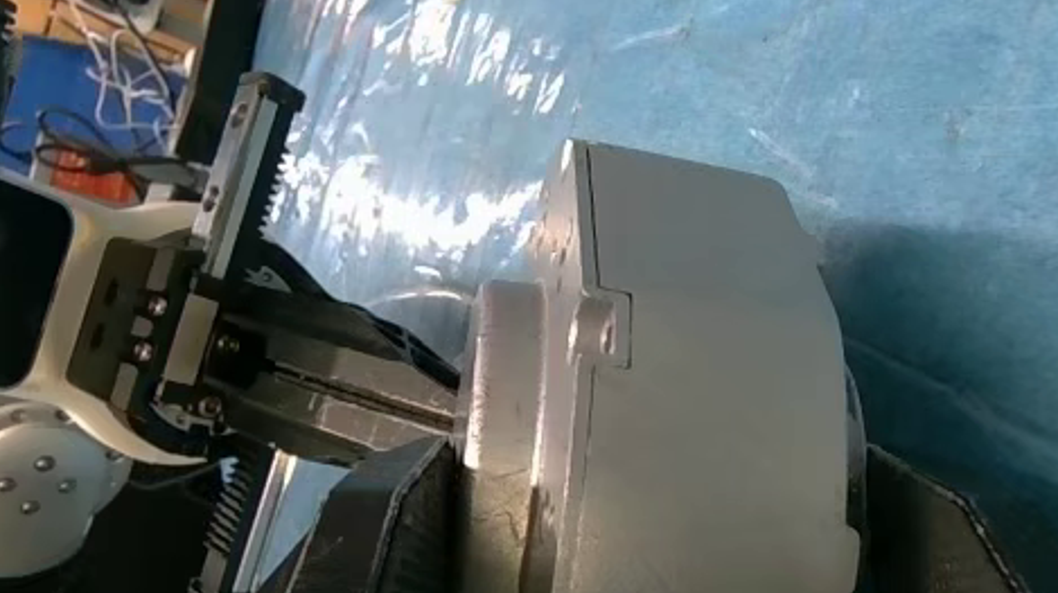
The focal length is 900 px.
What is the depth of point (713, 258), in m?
0.095
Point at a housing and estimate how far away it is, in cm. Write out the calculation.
Location: (698, 508)
Edge pixels: (466, 510), (858, 534)
Size in the image = sqrt((858 - 466)^2 + (534 - 510)^2) = 393 px
Real size ≈ 3.7 cm
Distance from the camera = focal length * real size / size in the image = 900 * 3.7 / 393 = 8.5 cm
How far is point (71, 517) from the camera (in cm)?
28.3
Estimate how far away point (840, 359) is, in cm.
8.7
